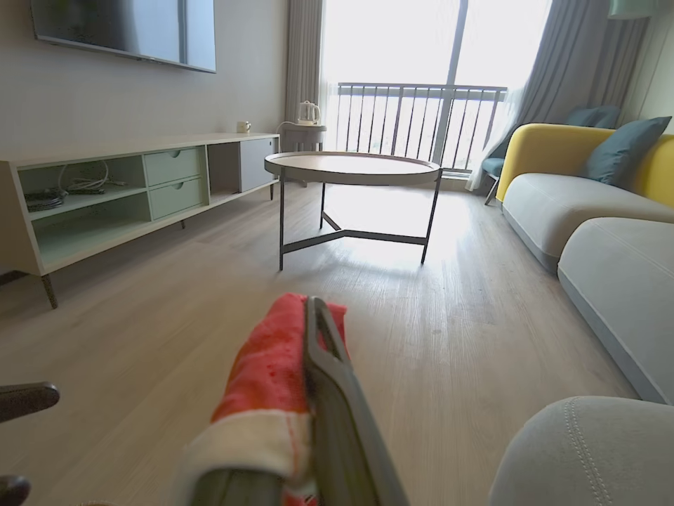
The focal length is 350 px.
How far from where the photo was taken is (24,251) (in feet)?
3.336

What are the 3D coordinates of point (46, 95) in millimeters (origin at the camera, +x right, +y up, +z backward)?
(-1175, 643, -1266)

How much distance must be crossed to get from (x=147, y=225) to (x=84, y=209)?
37.0 centimetres

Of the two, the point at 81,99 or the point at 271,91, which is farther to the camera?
the point at 271,91

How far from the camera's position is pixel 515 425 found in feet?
2.749

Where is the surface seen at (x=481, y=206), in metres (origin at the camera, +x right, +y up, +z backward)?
(1.082, 0.347, -2.750)

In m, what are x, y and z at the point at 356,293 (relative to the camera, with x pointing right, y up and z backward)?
(0.074, -0.158, -1.385)

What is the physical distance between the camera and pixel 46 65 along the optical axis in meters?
1.244

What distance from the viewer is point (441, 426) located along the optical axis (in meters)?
0.817

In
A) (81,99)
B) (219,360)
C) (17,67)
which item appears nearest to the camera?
(219,360)

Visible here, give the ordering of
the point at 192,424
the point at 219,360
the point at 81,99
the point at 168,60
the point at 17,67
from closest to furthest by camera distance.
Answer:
the point at 192,424 < the point at 219,360 < the point at 17,67 < the point at 81,99 < the point at 168,60

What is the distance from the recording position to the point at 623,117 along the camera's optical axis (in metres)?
2.759

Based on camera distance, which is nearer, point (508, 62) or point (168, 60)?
point (168, 60)

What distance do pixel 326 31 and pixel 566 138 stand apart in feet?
7.223

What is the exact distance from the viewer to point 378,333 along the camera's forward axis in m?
1.145

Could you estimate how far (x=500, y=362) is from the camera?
1.050 metres

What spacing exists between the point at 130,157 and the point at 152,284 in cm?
56.8

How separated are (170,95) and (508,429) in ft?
7.201

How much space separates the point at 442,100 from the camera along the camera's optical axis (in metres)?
3.271

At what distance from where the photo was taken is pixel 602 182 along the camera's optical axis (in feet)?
6.271

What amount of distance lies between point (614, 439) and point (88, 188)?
1674mm

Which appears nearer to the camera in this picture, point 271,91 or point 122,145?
point 122,145

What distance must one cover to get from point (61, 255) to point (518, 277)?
1818mm
